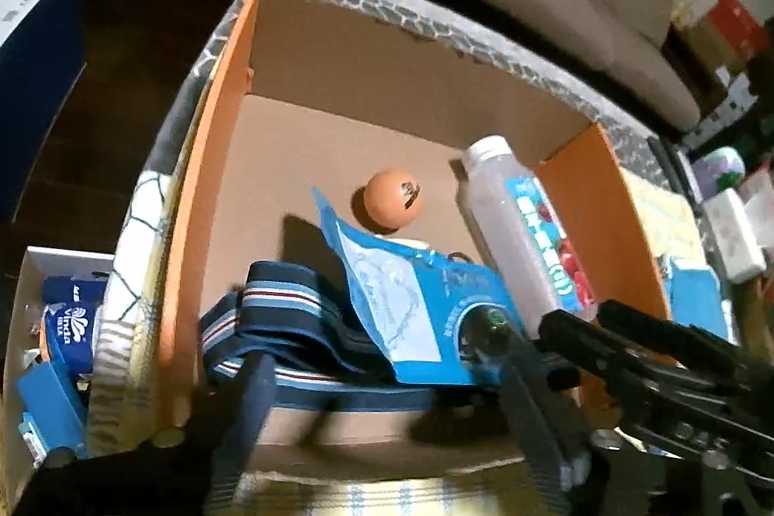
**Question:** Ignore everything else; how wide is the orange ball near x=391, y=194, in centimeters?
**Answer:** That'd be about 3.6 cm.

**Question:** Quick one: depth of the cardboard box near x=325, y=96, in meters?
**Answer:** Roughly 0.280 m from the viewpoint.

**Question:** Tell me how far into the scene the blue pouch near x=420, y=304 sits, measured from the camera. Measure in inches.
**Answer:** Estimated at 8.6 in.

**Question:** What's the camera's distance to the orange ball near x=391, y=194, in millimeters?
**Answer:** Approximately 245 mm.

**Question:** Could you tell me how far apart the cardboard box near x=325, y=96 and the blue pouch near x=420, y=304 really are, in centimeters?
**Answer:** Estimated: 16.8 cm.

